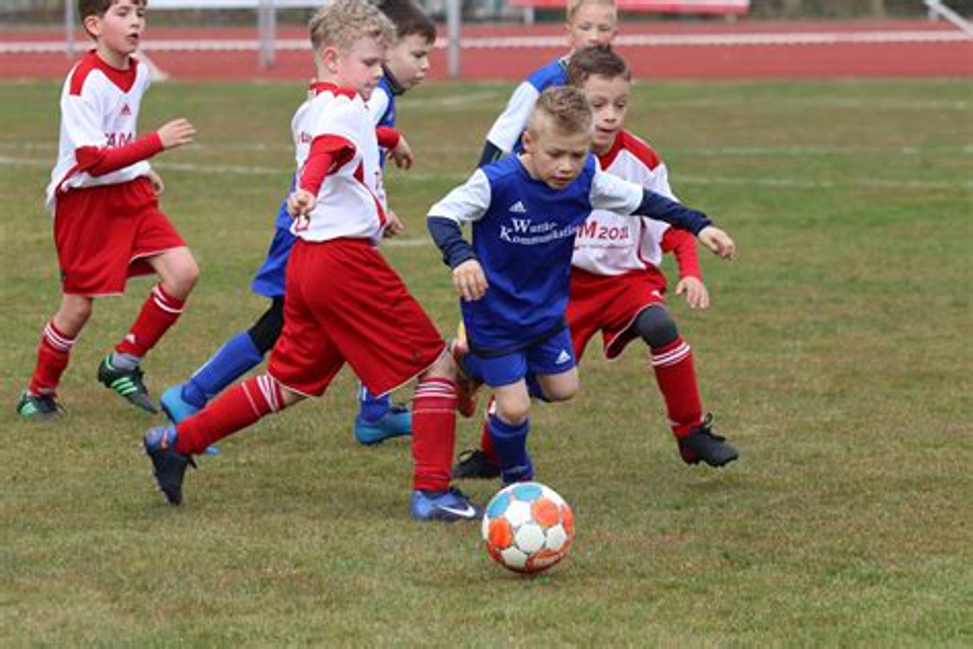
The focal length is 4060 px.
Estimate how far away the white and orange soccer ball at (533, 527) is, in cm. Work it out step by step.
Opposite edges: (480, 528), (575, 528)
Real size ≈ 26.3 cm
Apparent size = 575 − 480 = 95 px
Distance from the camera = focal length × real size / apparent size = 4060 × 26.3 / 95 = 1124.0 cm
